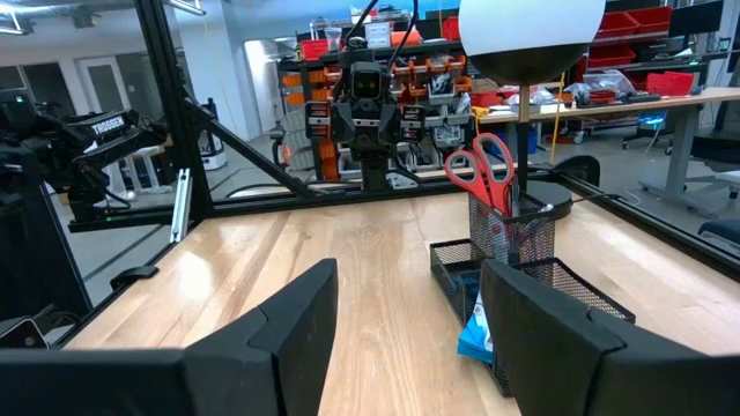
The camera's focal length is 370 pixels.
Query: Tell me how far into the scene the red-handled scissors sits, measured from the camera. [cm]
Result: roughly 42.7 centimeters
Query: The red-handled scissors sideways from the fingers: how far? [cm]
Result: 12.7 centimeters right
